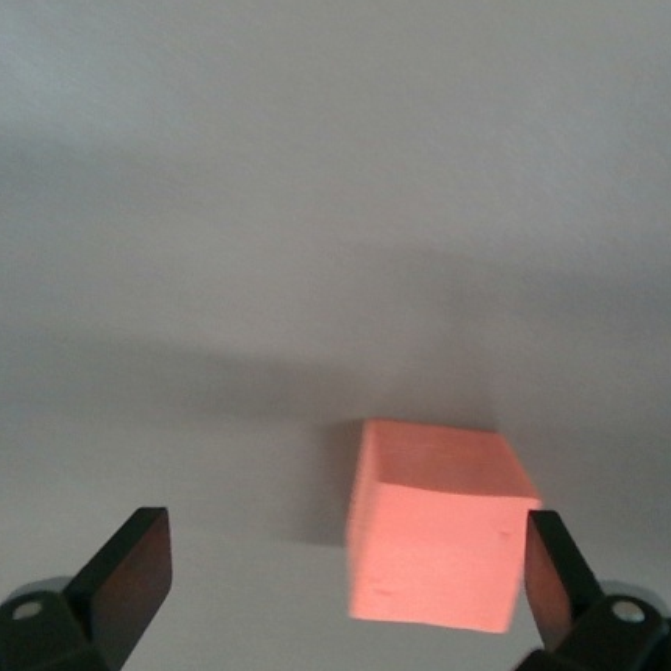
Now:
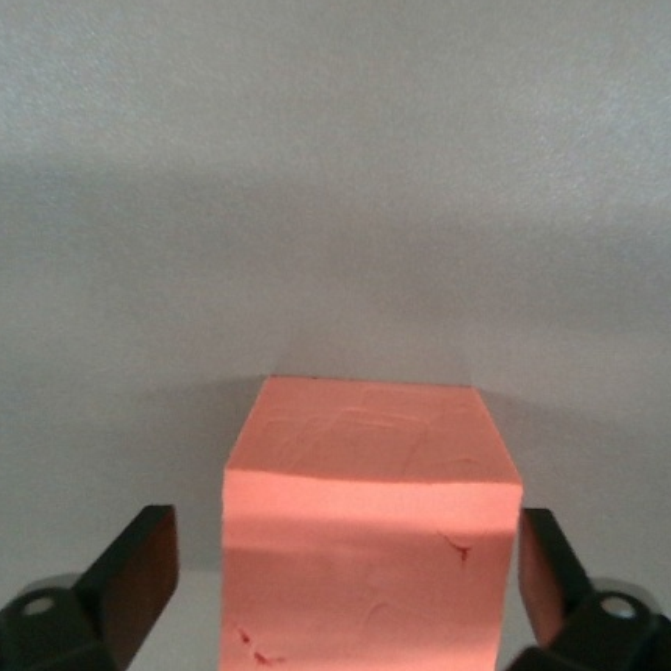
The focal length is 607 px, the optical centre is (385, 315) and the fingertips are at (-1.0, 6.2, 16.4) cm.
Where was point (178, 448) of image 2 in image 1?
[315, 469]
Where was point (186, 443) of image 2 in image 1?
[320, 466]
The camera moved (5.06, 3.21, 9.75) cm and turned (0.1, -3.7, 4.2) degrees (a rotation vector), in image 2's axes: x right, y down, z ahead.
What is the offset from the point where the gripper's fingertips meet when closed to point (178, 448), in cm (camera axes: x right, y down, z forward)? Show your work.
In image 1: (315, 469)
Lens distortion: small
With the camera's turn undone = (315, 469) rotated by (-0.1, 3.7, -4.2) degrees = (366, 473)
Shift in x = 366 - 178 = 188 px
Pixels from centre = 366 - 385 = -19 px
Depth = (focal length * move right - pixels from centre * move ahead) / shift = (607 * 5.06 - (-19) * 9.75) / 188 = (3071.42 - (-185.25)) / 188 = 3256.67 / 188 = 17.3 cm
Right of the camera = (x - centre x) * depth / focal length = (178 - 385) * 17.3 / 607 = -5.9 cm
Down from the camera = (y - centre y) * depth / focal length = (448 - 315) * 17.3 / 607 = 3.8 cm
From the fingertips = (right, down, depth) - fingertips = (-5.9, 3.8, 17.3) - (-1.0, 6.2, 16.4) = (-4.9, -2.4, 0.9) cm
Between the fingers? no
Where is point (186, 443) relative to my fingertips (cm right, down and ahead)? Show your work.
In image 1: (320, 466)
Lens distortion: small
With the camera's turn undone = (320, 466) rotated by (-0.1, 3.7, -4.2) degrees = (371, 469)
Shift in x = 371 - 186 = 185 px
Pixels from centre = 371 - 385 = -14 px
Depth = (focal length * move right - pixels from centre * move ahead) / shift = (607 * 5.06 - (-14) * 9.75) / 185 = (3071.42 - (-136.5)) / 185 = 3207.92 / 185 = 17.3 cm
Right of the camera = (x - centre x) * depth / focal length = (186 - 385) * 17.3 / 607 = -5.7 cm
Down from the camera = (y - centre y) * depth / focal length = (443 - 315) * 17.3 / 607 = 3.6 cm
From the fingertips = (right, down, depth) - fingertips = (-5.7, 3.6, 17.3) - (-1.0, 6.2, 16.4) = (-4.7, -2.6, 0.9) cm
Between the fingers? no
